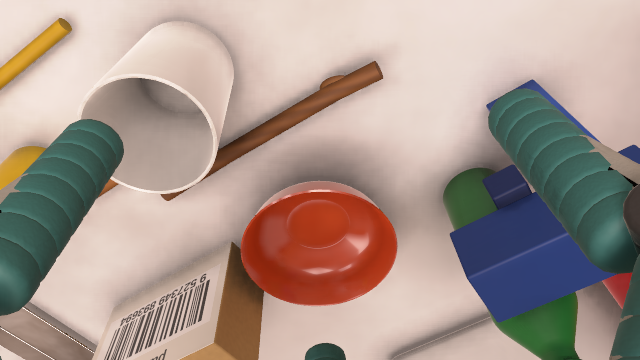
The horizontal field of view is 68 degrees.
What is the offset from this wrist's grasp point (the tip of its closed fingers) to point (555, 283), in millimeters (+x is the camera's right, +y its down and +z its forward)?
(154, 56, 175)

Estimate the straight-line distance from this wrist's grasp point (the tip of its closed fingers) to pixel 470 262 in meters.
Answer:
0.208

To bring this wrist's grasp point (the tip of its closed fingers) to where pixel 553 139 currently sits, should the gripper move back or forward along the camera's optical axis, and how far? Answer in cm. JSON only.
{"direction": "back", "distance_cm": 4.0}

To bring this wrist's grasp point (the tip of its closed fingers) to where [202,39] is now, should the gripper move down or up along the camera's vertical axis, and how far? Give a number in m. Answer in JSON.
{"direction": "up", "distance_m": 0.117}

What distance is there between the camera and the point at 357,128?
43.4 centimetres

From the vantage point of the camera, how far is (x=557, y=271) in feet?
0.980

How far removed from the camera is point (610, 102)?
428mm

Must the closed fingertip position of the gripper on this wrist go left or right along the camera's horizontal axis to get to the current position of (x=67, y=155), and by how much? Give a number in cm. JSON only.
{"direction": "left", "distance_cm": 4.9}

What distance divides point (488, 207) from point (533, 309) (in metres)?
0.104

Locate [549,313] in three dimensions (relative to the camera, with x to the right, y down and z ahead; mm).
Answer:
(159, 92, 325)

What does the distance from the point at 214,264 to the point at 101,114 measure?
0.715ft

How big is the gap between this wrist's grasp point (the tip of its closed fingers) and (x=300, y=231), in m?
0.365

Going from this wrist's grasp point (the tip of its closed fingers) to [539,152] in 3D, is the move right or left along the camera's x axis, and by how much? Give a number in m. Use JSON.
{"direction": "right", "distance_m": 0.044}

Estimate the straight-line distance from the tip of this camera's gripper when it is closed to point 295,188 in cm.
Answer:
29.5

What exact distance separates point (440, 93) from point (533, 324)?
0.665 feet

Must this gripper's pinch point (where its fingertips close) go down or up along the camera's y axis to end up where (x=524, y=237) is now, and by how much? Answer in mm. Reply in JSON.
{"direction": "down", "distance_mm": 25}

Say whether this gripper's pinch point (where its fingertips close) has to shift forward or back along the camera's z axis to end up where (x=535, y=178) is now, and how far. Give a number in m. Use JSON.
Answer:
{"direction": "back", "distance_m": 0.040}

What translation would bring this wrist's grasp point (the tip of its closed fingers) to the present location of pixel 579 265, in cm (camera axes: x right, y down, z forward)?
(16.5, 4.3, 16.7)

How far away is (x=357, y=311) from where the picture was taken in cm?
57.6

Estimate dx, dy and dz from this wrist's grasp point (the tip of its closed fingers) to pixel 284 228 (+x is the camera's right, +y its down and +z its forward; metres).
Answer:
(-0.035, 0.039, 0.358)
